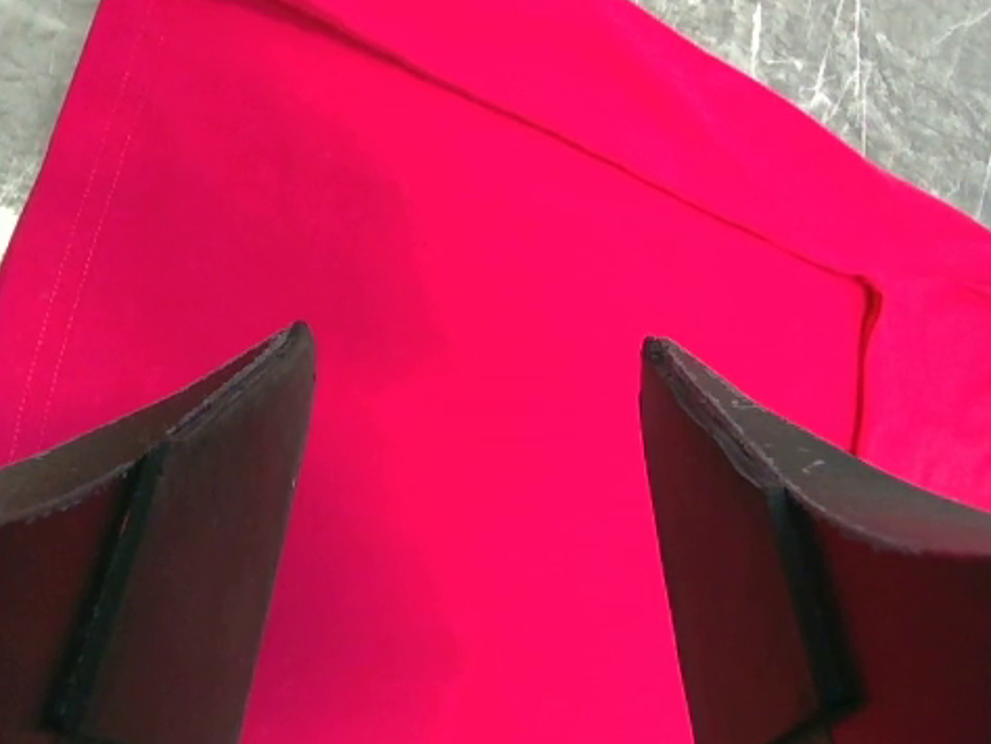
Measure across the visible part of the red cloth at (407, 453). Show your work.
Physical size: about 33.5 cm
Edge pixels: (253, 693), (677, 36)
Size in pixels = sqrt((677 - 253)^2 + (693 - 36)^2) = 782 px
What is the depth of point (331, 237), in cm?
30.4
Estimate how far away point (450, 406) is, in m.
0.33
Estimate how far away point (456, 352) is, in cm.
33.1
